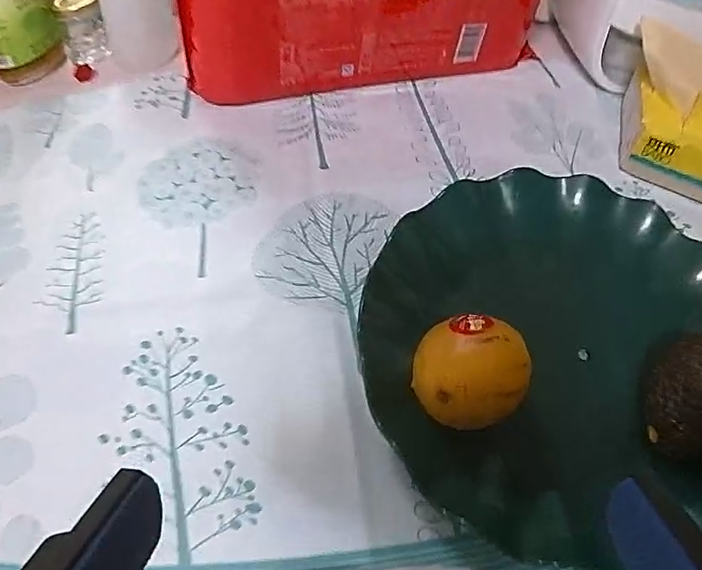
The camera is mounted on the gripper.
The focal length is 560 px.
Find the depth of pixel 413,553. (Unit: inches)
Roughly 9.2 inches from the viewpoint.
Find the depth of pixel 354,36. (Unit: inches)
Roughly 14.9 inches from the viewpoint.
Find the depth of pixel 664,289. (Unit: inches)
Roughly 12.2 inches from the viewpoint.
Find the depth of pixel 463,22. (Unit: inches)
Roughly 15.4 inches from the viewpoint.
Find the depth of pixel 37,167. (Unit: inches)
Roughly 14.8 inches from the viewpoint.
Find the depth of pixel 46,58. (Unit: inches)
Roughly 17.5 inches from the viewpoint.
What's the camera depth reading for pixel 281,300 (inches)?
It's 12.2 inches away.
Can you estimate how far pixel 463,22 is from pixel 664,289 (inches)?
I get 9.7 inches.
